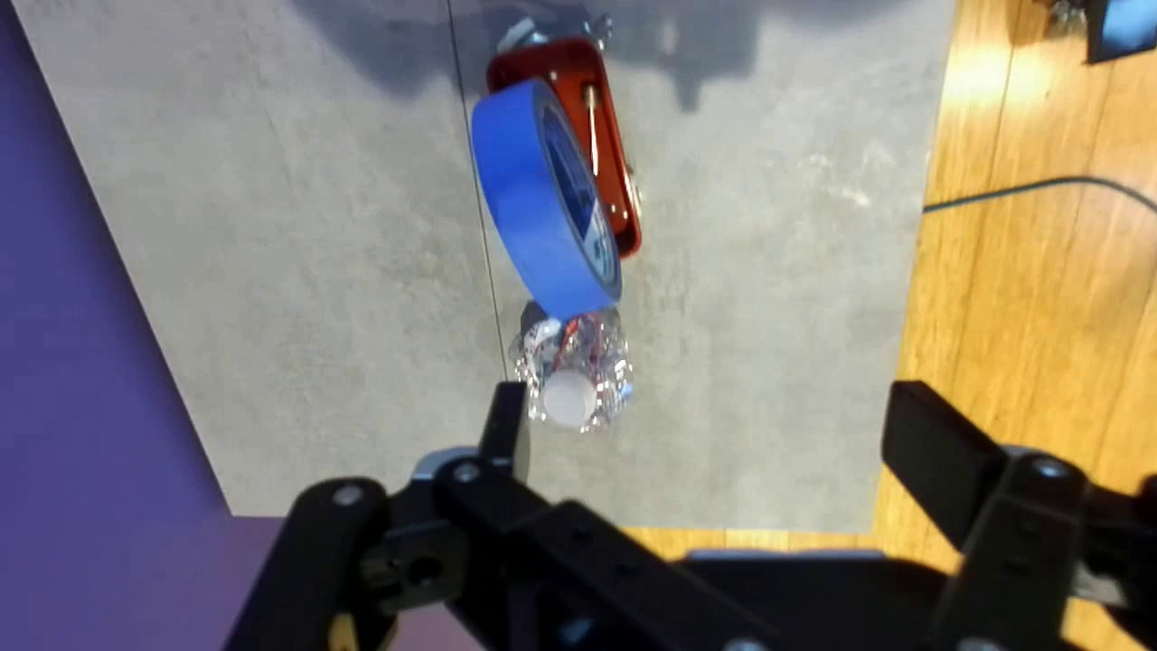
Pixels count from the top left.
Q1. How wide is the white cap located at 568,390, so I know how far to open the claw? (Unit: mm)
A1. Around 28 millimeters

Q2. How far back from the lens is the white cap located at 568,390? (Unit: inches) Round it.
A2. Around 13 inches

